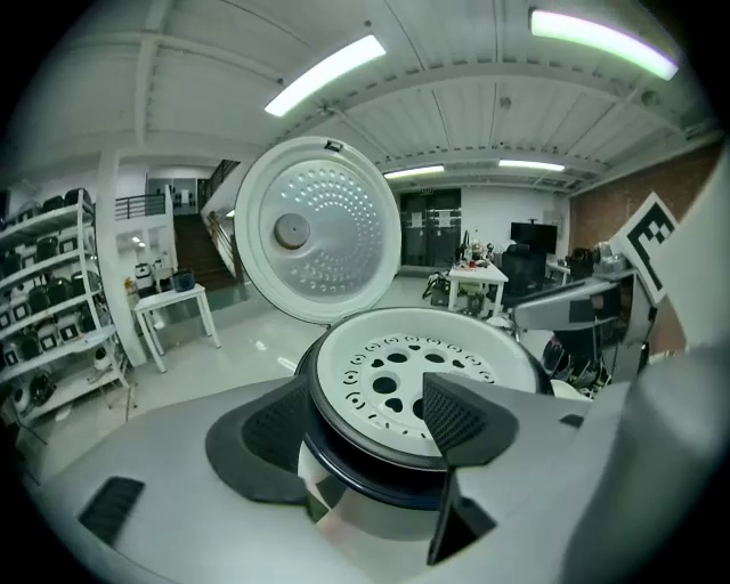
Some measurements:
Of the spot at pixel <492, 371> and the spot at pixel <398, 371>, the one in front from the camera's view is the spot at pixel <492, 371>.
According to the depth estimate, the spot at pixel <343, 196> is 0.24 m from the camera.
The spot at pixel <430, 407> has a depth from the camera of 0.08 m.
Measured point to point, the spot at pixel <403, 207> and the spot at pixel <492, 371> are 5.31 m apart.
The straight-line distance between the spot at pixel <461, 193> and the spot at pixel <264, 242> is 5.17 m.
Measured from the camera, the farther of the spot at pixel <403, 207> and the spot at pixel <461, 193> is the spot at pixel <403, 207>.
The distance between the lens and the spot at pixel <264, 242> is 0.17 m.
